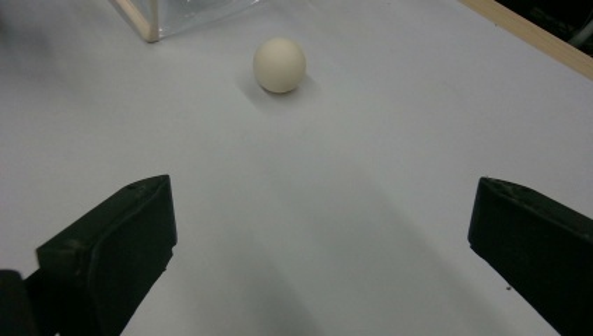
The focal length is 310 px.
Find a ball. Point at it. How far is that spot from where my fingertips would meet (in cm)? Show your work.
Where the fingertips would meet: at (320, 185), depth ≈ 11.2 cm
Ball: at (279, 65), depth ≈ 21.3 cm
Ahead = object depth − fingertip depth = 21.3 − 11.2 = 10.1 cm
Right of the fingertips ≈ -2.1 cm
Down from the fingertips ≈ -7.8 cm
Straight-line distance = √(ahead² + right² + down²) = √(10.1² + (-2.1)² + (-7.8)²) = 12.9 cm
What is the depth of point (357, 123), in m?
0.23
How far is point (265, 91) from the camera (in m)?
0.24
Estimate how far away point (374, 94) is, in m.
0.25
